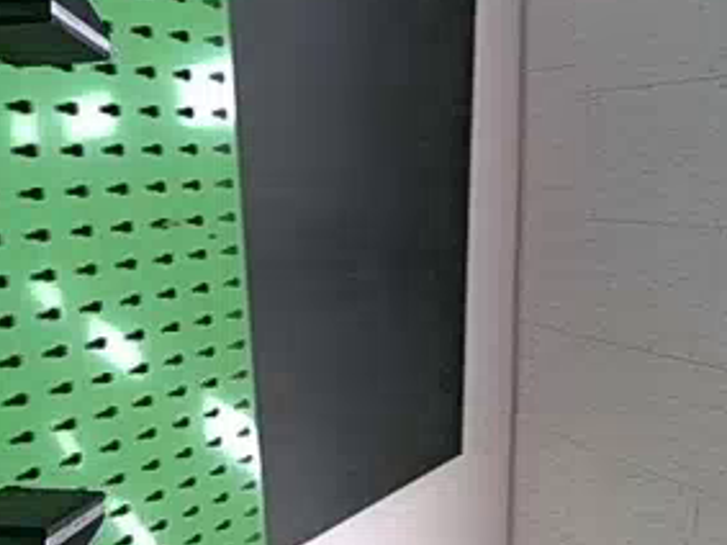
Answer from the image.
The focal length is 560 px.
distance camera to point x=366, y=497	1217 millimeters.
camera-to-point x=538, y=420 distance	1525 millimeters.
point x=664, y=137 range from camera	1162 millimeters.
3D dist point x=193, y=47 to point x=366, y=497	952 millimeters.
